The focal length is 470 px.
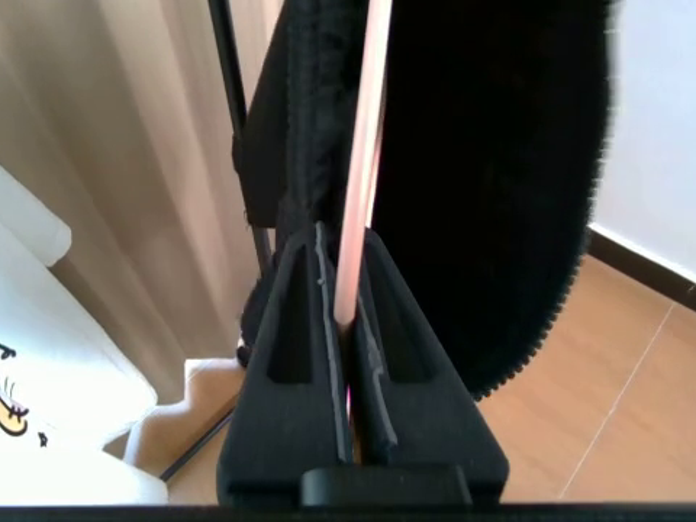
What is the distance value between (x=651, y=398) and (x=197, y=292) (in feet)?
3.655

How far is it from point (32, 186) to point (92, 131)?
119mm

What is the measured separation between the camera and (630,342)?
1309mm

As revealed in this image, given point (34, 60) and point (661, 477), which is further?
point (661, 477)

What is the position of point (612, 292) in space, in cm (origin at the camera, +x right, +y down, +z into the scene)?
(74.6, 8.8, 141.0)

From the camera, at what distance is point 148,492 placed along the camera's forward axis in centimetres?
70.0

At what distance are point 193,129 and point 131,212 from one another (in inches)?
6.98

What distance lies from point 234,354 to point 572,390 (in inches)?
34.01

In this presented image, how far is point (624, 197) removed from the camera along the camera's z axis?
1.318m

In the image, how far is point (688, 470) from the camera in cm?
111.5

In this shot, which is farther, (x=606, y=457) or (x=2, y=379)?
(x=606, y=457)

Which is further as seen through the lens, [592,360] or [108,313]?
[592,360]

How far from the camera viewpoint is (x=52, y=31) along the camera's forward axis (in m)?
0.507

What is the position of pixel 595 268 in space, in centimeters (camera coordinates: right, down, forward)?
(72.5, 2.3, 146.2)

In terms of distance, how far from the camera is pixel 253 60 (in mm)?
731

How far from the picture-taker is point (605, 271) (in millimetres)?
1453

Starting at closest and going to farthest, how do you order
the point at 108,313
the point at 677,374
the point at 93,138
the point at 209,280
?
the point at 93,138 < the point at 108,313 < the point at 209,280 < the point at 677,374

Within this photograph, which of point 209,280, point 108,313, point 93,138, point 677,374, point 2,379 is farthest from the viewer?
point 677,374

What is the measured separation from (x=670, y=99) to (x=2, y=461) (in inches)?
53.62

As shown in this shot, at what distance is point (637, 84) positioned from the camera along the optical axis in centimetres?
114.0

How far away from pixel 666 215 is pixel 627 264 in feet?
0.632

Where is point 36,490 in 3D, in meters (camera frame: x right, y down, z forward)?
(-0.310, 0.231, 0.439)

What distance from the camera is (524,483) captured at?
1.091 meters
